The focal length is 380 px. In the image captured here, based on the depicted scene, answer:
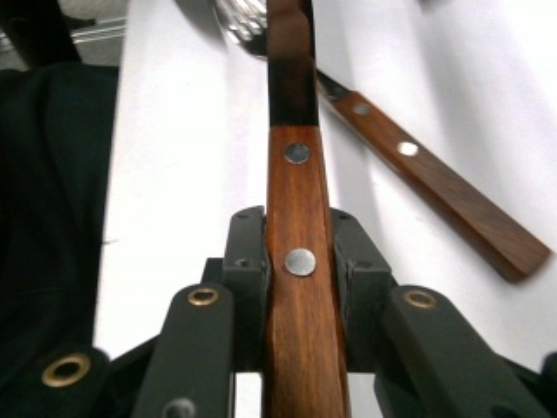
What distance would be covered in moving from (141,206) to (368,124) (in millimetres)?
101

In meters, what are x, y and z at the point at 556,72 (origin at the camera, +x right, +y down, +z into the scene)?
(0.120, -0.059, 0.172)

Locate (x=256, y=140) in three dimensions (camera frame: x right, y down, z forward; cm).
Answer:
(-1.0, -3.1, 16.9)

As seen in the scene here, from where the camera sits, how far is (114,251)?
0.152m

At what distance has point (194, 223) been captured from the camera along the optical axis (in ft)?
0.508

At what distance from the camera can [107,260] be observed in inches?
5.93

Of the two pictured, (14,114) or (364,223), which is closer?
(364,223)

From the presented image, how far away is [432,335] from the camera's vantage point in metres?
0.057

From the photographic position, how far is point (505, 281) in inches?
5.44

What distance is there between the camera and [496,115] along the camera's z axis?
0.165 metres

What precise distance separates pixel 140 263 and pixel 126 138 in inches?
2.48

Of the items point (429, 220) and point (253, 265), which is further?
point (429, 220)

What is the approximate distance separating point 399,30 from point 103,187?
0.188 metres

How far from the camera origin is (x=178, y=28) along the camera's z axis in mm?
201

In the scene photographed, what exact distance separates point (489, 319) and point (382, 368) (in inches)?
3.30

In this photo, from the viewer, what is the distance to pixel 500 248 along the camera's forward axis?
13.2 centimetres

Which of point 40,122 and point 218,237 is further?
point 40,122
